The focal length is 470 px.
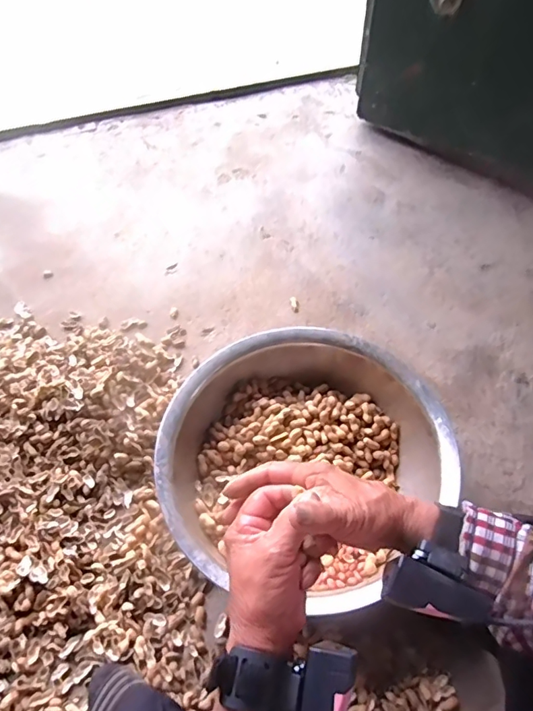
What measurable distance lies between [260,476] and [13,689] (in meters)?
0.607

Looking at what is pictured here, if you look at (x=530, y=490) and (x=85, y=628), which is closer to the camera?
(x=85, y=628)

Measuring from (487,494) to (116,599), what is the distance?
0.634 metres

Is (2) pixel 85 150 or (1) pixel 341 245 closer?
(1) pixel 341 245

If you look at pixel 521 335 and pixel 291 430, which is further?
pixel 521 335

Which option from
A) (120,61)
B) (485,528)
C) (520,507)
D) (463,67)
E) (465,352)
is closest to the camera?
(485,528)

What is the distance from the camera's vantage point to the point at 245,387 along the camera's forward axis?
2.774 feet

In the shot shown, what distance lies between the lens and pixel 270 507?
36.1cm

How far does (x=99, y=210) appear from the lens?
117.4 cm

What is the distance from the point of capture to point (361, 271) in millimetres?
1080

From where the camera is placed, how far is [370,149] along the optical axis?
130.5cm

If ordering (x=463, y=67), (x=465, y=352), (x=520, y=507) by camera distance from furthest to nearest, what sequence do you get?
(x=463, y=67) → (x=465, y=352) → (x=520, y=507)

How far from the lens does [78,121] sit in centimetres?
133.0

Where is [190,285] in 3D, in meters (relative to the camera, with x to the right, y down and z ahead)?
(-0.166, -0.149, 1.066)

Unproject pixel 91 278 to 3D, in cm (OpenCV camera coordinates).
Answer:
(-38.6, -16.5, 108.5)

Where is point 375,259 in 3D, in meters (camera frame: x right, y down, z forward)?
(0.250, -0.213, 1.096)

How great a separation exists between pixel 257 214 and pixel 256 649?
1016mm

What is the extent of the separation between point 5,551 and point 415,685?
66.0cm

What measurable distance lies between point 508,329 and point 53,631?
3.335ft

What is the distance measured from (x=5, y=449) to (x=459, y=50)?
1.258 m

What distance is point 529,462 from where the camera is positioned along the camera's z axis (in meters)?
0.828

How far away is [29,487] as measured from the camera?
0.800m

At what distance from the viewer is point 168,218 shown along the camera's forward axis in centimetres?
114.6
